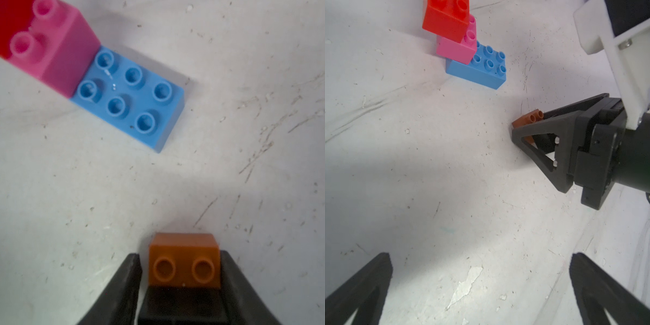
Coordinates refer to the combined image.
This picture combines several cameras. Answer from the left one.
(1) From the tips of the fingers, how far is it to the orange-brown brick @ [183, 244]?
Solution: 0.019 metres
